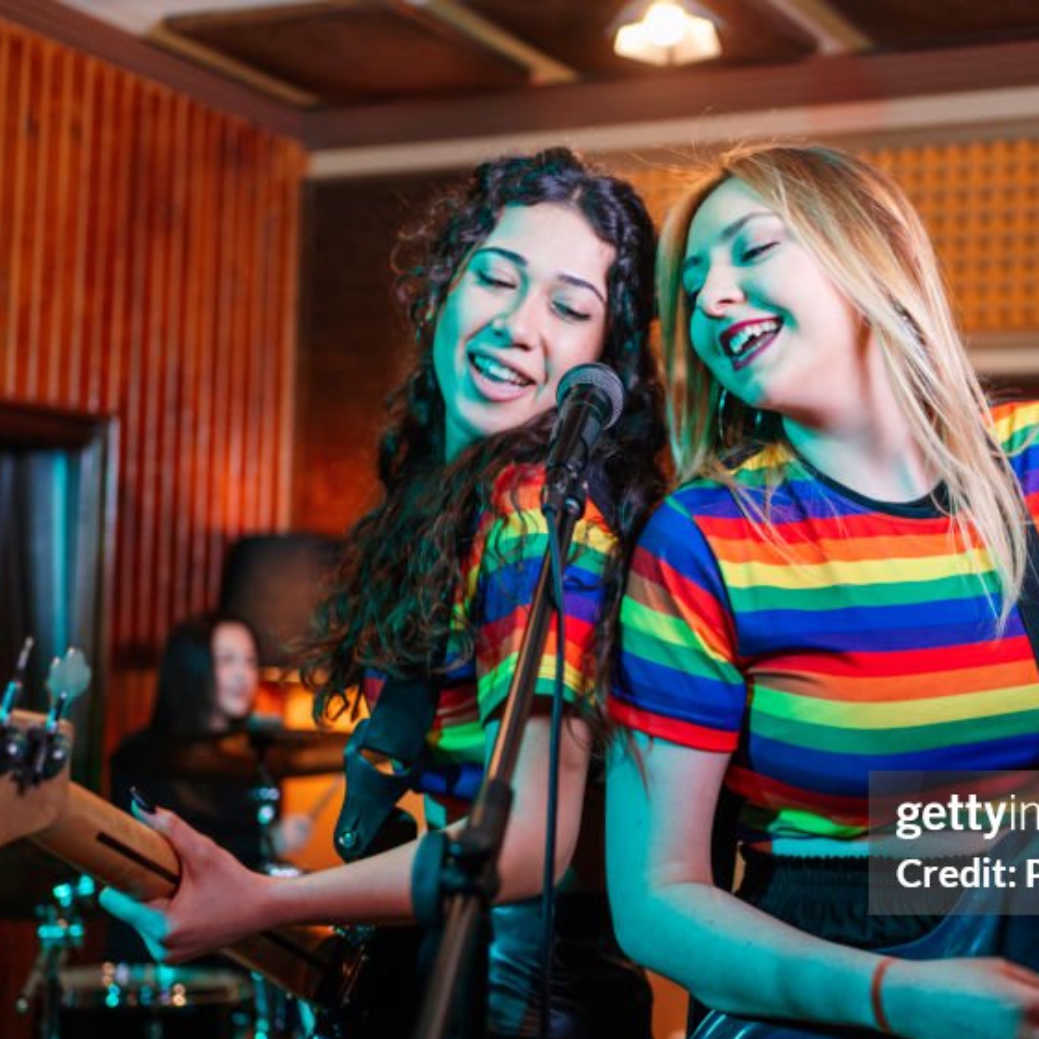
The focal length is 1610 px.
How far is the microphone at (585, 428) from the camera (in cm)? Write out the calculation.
Edge pixels: (595, 362), (574, 511)
True span parallel to the image plane ≈ 14.8 cm
Span in the image = √((595 − 574)² + (511 − 362)²) = 150 px
Distance = focal length × true span ÷ span in the image = 1610 × 14.8 ÷ 150 = 158.9 cm
